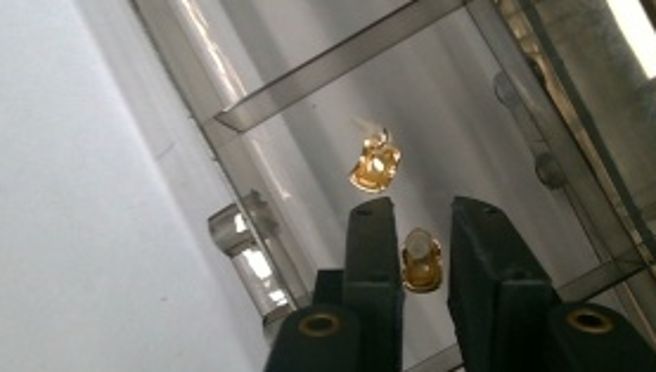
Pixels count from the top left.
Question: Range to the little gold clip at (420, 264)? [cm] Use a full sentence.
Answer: The camera is separated from the little gold clip at (420, 264) by 8.7 centimetres.

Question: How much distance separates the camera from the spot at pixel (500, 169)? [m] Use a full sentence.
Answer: The camera is separated from the spot at pixel (500, 169) by 0.155 metres.

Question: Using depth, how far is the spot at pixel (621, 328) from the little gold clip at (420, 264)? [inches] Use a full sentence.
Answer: The distance from the spot at pixel (621, 328) to the little gold clip at (420, 264) is 1.3 inches.

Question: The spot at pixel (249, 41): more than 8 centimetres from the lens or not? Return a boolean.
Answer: true

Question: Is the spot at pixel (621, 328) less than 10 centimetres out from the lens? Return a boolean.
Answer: true

